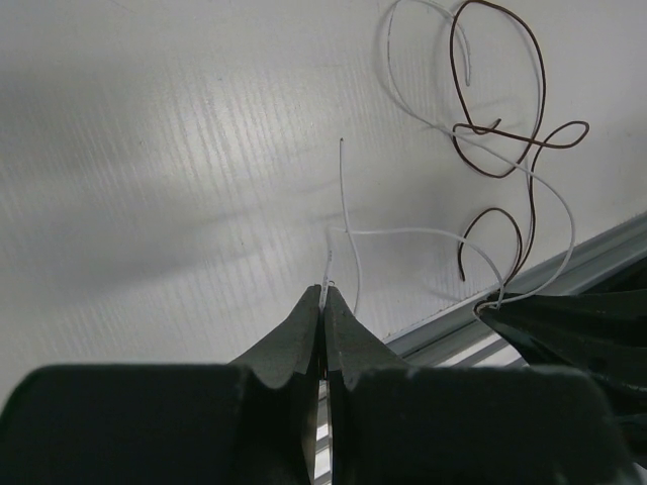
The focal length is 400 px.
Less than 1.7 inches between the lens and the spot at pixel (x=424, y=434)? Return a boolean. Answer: True
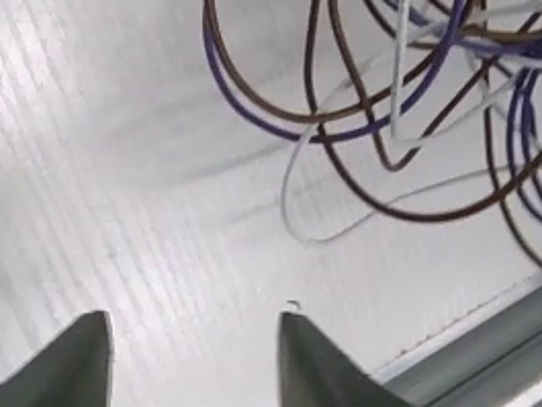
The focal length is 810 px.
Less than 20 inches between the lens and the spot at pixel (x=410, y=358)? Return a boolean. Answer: True
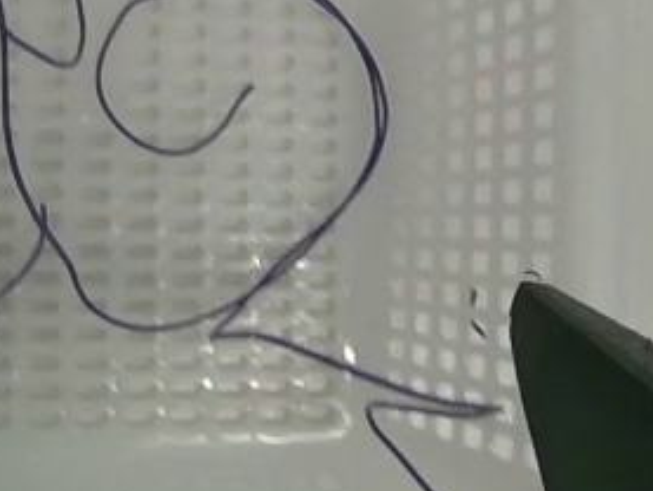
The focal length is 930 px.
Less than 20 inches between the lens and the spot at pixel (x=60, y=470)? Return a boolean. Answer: True
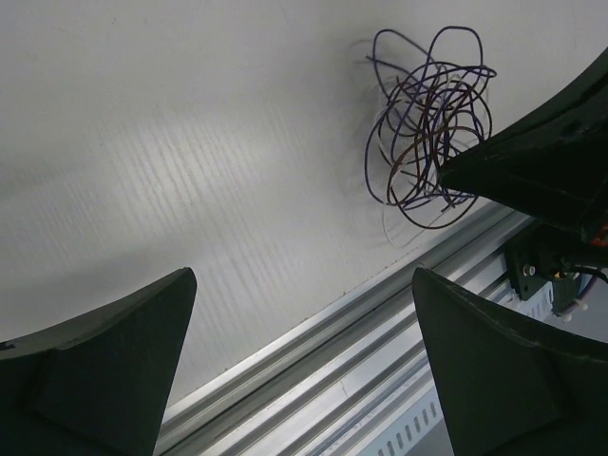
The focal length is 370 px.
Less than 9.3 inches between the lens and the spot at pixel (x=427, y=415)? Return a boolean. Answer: False
